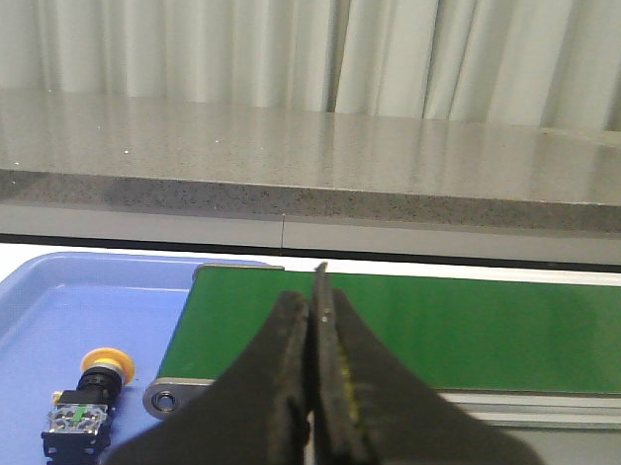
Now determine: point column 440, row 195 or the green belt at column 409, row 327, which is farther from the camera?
Point column 440, row 195.

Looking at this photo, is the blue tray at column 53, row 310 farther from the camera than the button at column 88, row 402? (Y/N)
Y.

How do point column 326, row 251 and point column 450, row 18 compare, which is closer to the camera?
Point column 326, row 251.

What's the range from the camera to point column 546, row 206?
0.596 m.

